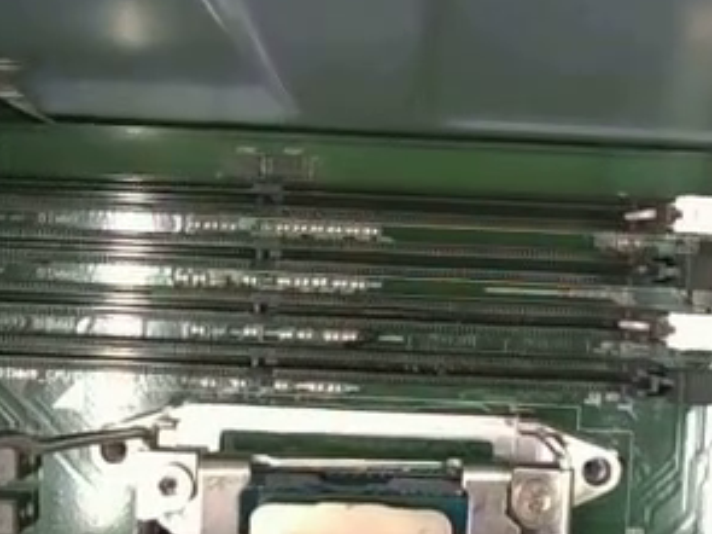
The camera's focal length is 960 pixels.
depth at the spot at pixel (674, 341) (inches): 7
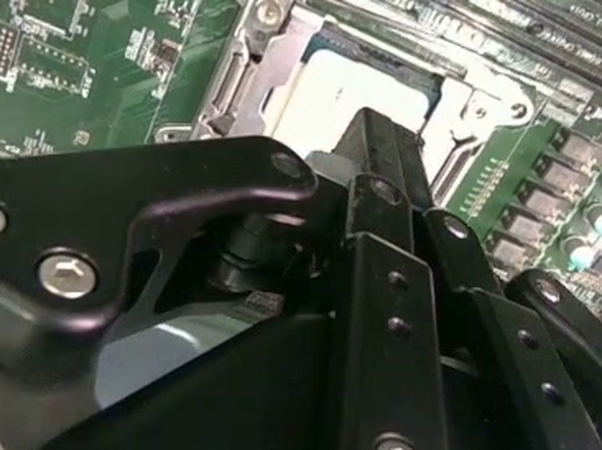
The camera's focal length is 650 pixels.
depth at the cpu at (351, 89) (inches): 8
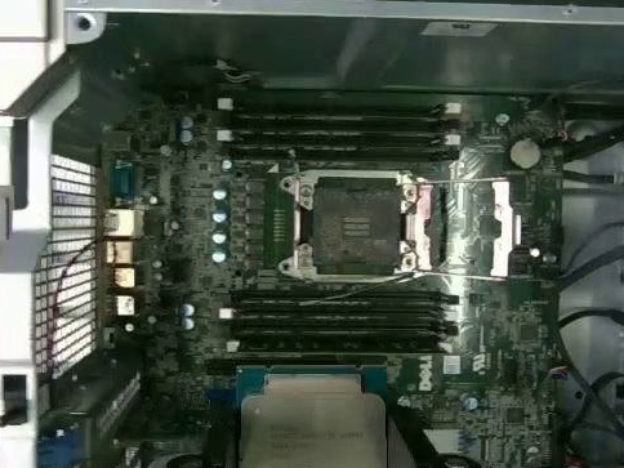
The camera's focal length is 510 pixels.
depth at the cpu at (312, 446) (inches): 6
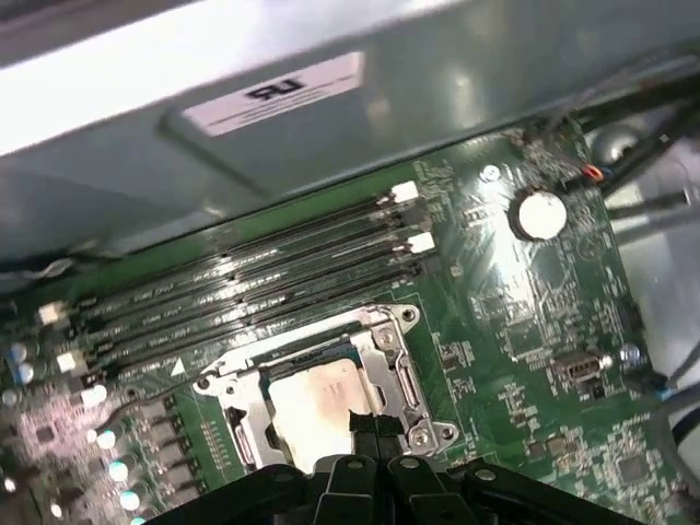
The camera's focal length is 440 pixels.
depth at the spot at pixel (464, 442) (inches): 8
